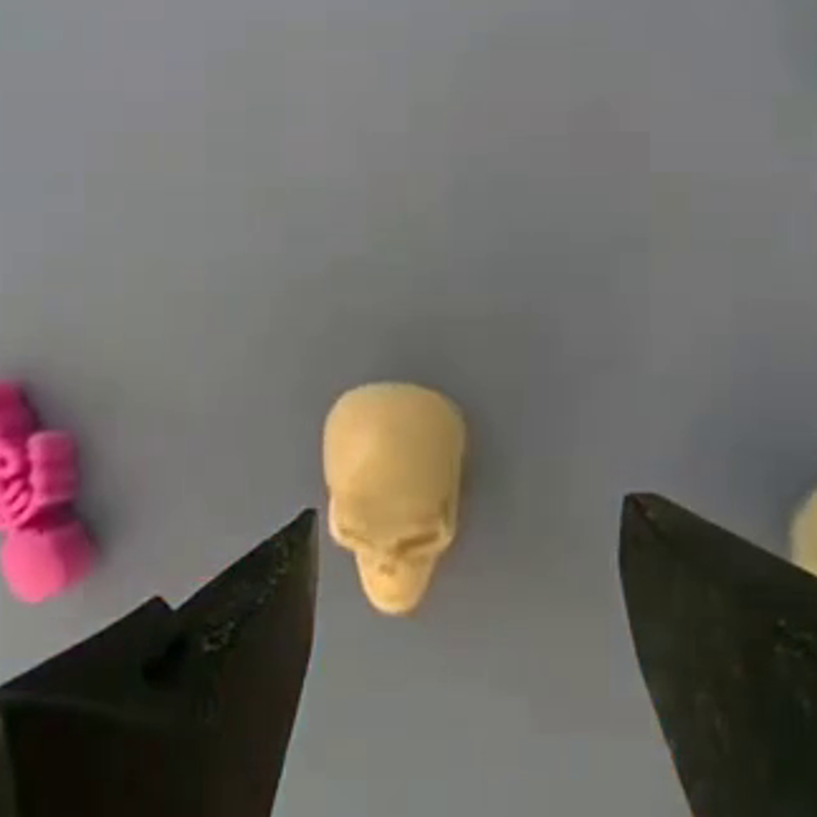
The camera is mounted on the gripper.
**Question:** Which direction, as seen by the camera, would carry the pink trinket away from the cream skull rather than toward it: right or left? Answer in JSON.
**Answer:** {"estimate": "left"}

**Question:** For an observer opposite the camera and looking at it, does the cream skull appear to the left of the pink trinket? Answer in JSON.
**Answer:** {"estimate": "yes"}

